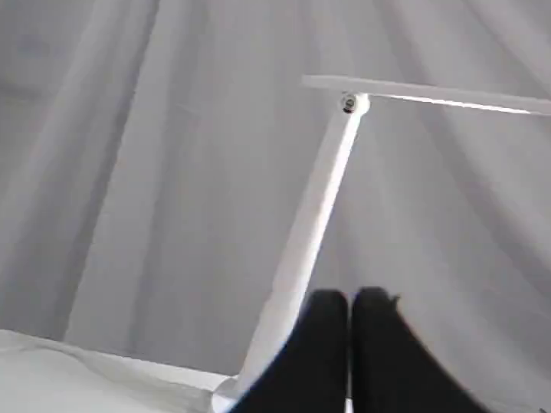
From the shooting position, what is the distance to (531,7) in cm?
153.5

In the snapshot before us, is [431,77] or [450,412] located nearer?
[450,412]

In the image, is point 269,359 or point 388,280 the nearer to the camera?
point 269,359

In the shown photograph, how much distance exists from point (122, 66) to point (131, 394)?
914 mm

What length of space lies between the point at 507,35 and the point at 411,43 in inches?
9.17

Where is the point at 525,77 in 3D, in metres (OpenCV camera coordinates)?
(0.592, -0.305, 1.584)

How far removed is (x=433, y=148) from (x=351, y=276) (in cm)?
36.2

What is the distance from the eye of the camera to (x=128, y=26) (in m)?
1.429

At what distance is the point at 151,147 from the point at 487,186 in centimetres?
78.7

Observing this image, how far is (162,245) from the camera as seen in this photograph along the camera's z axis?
1487 millimetres

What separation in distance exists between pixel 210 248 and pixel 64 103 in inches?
16.49

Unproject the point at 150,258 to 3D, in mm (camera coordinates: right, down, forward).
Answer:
(-259, 108, 1487)

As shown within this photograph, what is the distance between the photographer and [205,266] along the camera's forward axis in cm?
150.2

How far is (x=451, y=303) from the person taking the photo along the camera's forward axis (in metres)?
1.677

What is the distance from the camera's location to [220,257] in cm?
150.3

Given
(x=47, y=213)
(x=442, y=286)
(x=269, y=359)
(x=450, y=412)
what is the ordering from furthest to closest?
(x=442, y=286), (x=47, y=213), (x=269, y=359), (x=450, y=412)

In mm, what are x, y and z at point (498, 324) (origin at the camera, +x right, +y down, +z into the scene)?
(551, 292, 1685)

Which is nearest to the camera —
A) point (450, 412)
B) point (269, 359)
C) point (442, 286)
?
point (450, 412)

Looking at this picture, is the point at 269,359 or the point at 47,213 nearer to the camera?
the point at 269,359

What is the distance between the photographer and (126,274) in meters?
1.483

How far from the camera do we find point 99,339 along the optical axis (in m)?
1.489

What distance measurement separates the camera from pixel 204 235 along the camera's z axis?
149.5 cm

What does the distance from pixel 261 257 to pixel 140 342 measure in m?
0.305
